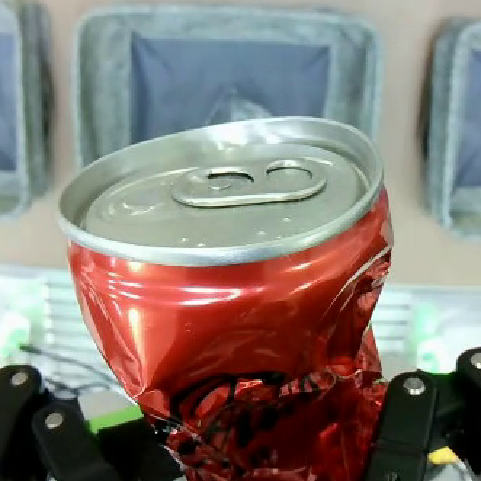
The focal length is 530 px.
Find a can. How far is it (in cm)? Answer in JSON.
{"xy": [230, 252], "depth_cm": 9.8}
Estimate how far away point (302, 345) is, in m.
0.106
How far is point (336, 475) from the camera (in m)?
0.105
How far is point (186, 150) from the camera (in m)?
0.157
